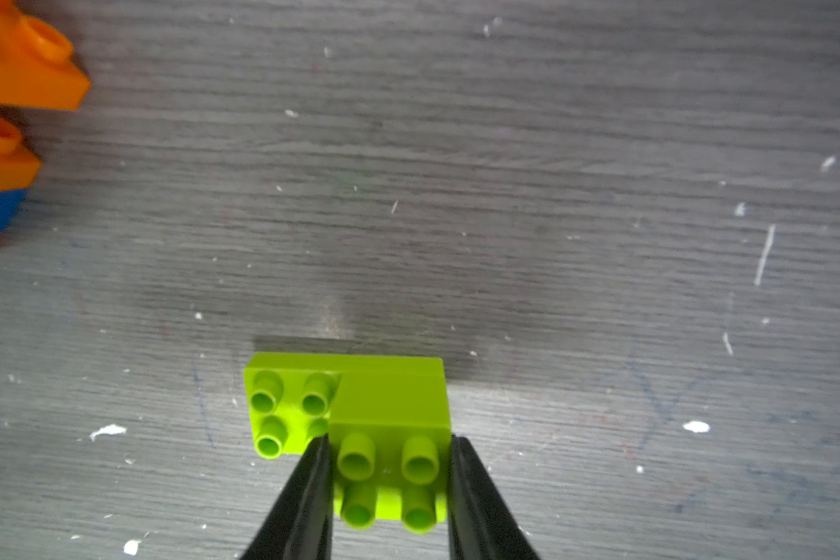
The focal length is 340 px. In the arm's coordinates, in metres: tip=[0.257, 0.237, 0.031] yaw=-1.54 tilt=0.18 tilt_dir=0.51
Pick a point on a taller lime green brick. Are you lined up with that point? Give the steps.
Taller lime green brick: at (392, 412)
Spot straight below the gripper: (403, 452)
Offset right in the picture ≈ -0.003 m
Offset up in the picture ≈ 0.016 m
Picture right, in the arm's axes = (cos(yaw), sin(yaw)) = (cos(-1.54), sin(-1.54)) = (0.031, -1.000)
Picture up, in the arm's axes = (-sin(yaw), cos(yaw)) = (1.000, 0.031)
Move = offset right × picture right + offset up × picture up = -0.003 × (0.031, -1.000) + 0.016 × (1.000, 0.031) = (0.016, 0.003) m
Target = tip + move = (0.257, 0.237) + (0.016, 0.003) = (0.273, 0.240) m
Length of the move = √(0.016² + 0.003²) = 0.016 m
Lined up (within 0.02 m)? 0.016 < 0.02, so yes
